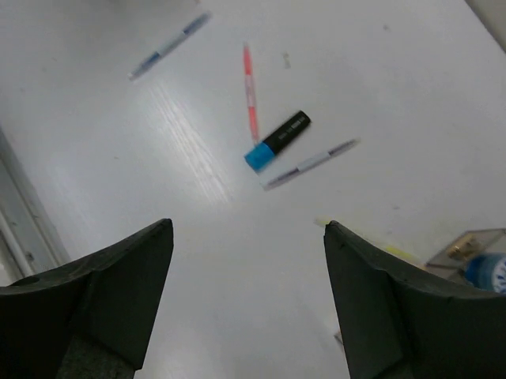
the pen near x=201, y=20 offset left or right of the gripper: left: 8.3 cm
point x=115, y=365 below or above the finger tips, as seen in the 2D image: below
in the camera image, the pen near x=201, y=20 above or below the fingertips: above
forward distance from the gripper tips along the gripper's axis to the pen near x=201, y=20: 39.6 cm
